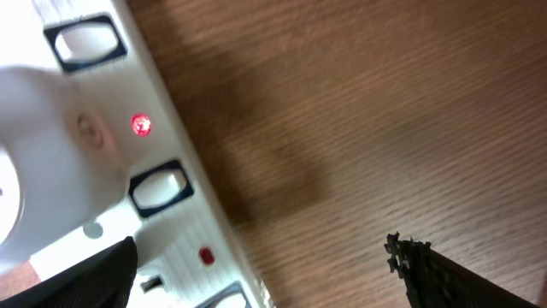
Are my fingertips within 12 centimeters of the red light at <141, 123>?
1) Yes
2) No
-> 1
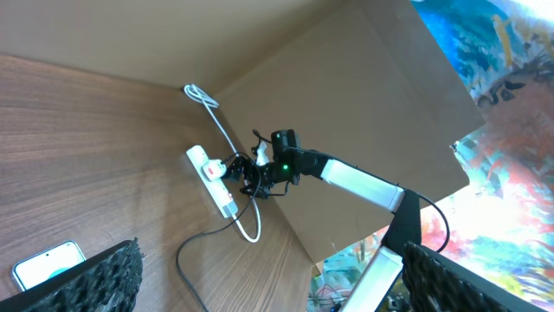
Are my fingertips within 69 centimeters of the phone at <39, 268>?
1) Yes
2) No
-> 1
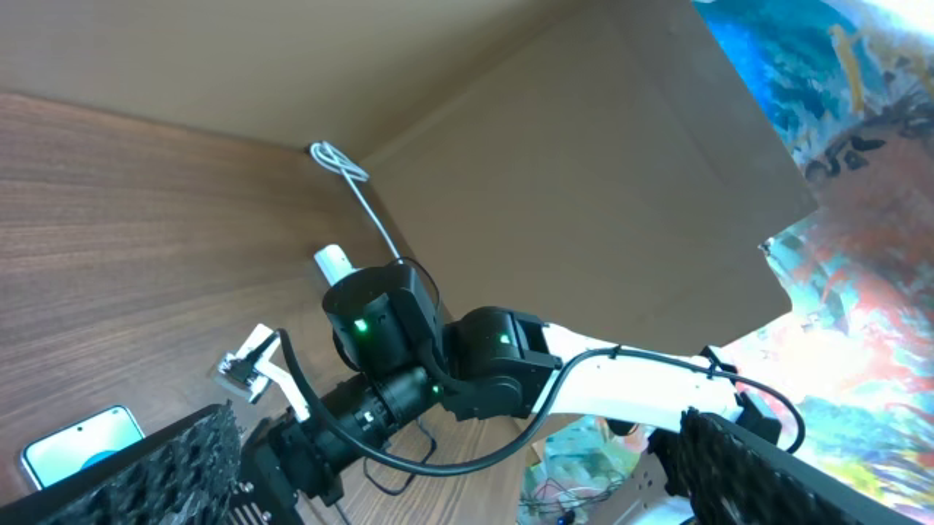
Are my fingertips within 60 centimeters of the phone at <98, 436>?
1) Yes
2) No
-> 1
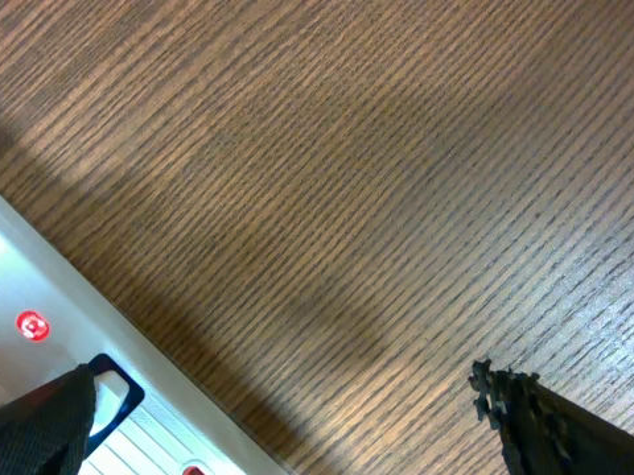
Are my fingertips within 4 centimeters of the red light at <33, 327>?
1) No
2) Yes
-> 1
